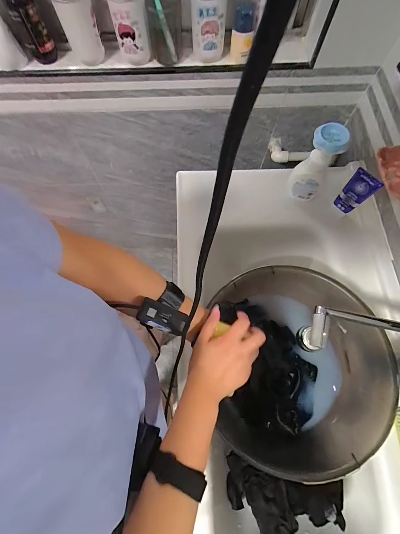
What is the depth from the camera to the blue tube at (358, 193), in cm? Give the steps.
Edge pixels: (371, 175), (343, 213)
Real size across the view ≈ 11.0 cm
Size in pixels = √((371 − 343)² + (213 − 175)²) = 47 px
Focal length ≈ 250 px
Depth = focal length × real size / size in pixels = 250 × 11.0 / 47 = 58.5 cm
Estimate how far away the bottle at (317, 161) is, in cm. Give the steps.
Edge pixels: (339, 123), (297, 199)
Real size across the view ≈ 20.4 cm
Size in pixels = √((339 − 297)² + (199 − 123)²) = 87 px
Depth = focal length × real size / size in pixels = 250 × 20.4 / 87 = 58.6 cm
